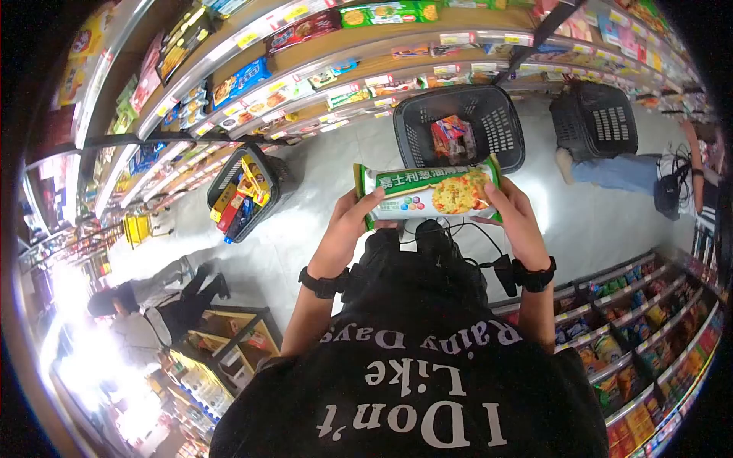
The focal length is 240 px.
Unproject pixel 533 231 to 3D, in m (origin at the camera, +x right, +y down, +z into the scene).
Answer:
(0.222, -0.002, 0.276)

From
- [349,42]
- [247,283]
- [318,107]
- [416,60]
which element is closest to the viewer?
[349,42]

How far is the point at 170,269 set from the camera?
1.741m

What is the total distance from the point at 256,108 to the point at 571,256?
2.043 m

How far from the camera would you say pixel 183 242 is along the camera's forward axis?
1.834m

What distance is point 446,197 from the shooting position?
0.305 m

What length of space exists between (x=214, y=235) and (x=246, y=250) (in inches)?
20.24

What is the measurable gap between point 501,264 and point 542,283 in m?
0.074

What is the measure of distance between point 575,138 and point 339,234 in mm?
1459

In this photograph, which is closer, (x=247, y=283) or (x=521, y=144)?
(x=521, y=144)

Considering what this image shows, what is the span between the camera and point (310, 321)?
35.1 cm

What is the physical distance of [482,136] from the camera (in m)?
1.119

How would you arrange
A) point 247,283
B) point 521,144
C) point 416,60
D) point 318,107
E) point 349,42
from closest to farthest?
point 349,42 → point 416,60 → point 521,144 → point 318,107 → point 247,283

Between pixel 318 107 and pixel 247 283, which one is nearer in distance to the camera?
pixel 318 107

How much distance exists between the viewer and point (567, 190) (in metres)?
1.113

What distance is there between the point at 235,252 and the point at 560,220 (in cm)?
249.4

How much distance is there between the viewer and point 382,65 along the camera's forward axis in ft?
2.110

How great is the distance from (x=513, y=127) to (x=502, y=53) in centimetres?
33.7

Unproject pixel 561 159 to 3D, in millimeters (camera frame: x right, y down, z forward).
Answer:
(1162, -465, 1077)

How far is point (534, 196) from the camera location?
1.431 metres

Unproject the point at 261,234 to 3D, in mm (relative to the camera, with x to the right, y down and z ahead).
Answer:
(-785, 6, 1483)

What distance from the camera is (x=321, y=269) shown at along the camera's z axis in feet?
1.075

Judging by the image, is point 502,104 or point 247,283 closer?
point 502,104
